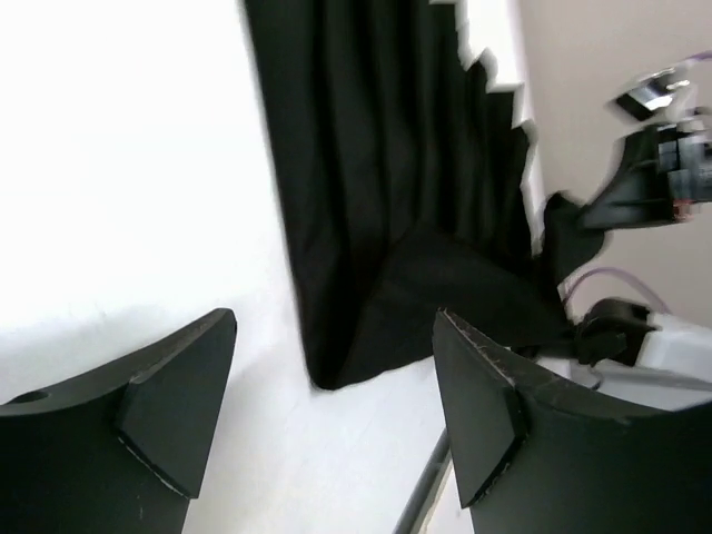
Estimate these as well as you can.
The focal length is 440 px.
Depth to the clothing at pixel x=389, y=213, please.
approximately 30.5 cm
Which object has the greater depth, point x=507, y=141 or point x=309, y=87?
point x=507, y=141
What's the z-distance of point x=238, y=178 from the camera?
approximately 21.9 cm
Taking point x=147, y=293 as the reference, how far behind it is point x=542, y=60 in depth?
approximately 56.0 cm
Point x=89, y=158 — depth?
approximately 16.1 cm
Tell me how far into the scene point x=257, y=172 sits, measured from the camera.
approximately 22.9 cm
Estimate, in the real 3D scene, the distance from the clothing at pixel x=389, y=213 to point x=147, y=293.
approximately 17.7 cm
